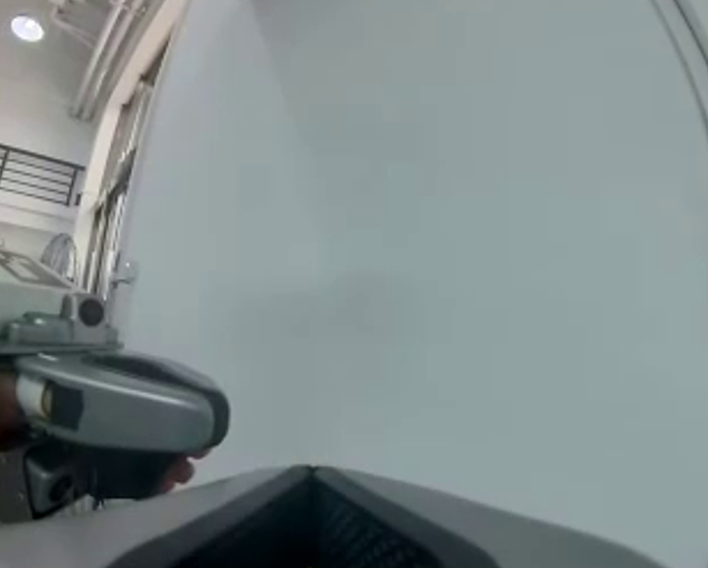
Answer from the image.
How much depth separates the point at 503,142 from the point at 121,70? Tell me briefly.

3.70 metres more distance.

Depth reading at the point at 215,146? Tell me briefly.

Estimated at 1.06 metres.

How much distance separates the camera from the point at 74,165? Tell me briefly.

Looks like 4.99 metres.

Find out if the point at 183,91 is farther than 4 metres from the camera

No.

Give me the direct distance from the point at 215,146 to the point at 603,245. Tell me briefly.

About 1.09 metres apart.

